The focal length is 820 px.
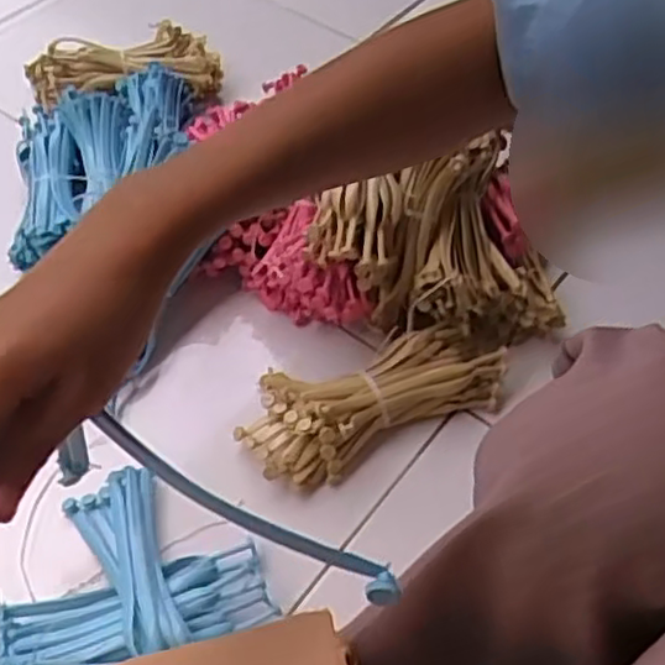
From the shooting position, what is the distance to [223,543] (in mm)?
650

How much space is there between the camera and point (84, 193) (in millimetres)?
791

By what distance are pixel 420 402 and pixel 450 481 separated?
0.072 meters

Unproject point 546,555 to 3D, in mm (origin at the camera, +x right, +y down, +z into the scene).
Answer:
(74, 77, 283)

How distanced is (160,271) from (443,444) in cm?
45.9

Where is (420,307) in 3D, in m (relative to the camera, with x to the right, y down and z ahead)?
(0.078, -0.022, 0.723)

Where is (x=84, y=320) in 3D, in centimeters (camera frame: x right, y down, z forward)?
(-8.7, -0.4, 28.3)

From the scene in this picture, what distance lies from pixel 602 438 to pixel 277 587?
0.422m

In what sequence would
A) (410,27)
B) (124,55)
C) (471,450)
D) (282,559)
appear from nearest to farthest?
(410,27) → (282,559) → (471,450) → (124,55)

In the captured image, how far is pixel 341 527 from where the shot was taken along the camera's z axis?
0.670m

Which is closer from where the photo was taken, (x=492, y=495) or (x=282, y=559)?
(x=492, y=495)

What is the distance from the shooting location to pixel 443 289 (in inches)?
27.98

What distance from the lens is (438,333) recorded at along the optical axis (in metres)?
0.727

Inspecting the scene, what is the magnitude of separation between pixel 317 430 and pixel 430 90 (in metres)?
0.378

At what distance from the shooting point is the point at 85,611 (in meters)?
0.605

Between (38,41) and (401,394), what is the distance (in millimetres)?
725

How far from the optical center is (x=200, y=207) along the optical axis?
12.31 inches

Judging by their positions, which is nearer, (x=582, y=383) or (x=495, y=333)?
(x=582, y=383)

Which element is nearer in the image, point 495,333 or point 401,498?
point 401,498

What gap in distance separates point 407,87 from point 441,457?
0.426 metres

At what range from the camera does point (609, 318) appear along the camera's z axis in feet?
2.887

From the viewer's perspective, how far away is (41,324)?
278 millimetres

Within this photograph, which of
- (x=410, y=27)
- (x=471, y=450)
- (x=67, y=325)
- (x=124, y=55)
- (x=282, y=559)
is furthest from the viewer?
(x=124, y=55)
